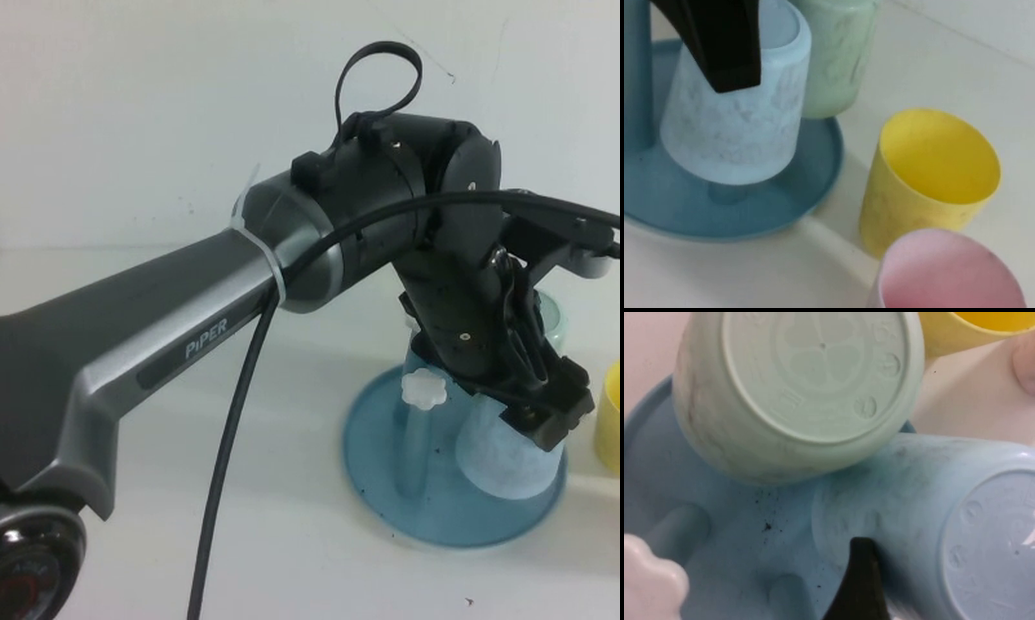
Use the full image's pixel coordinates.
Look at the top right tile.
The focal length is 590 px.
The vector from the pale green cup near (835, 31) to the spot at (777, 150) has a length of 0.075 metres.
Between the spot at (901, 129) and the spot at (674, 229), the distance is 0.146 metres.
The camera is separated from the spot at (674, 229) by 0.348 metres.
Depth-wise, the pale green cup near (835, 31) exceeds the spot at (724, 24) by 0.087 metres.
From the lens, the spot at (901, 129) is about 0.357 metres away.
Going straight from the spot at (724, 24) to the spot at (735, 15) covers 0.006 metres.
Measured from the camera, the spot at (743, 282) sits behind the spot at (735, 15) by 0.101 metres.
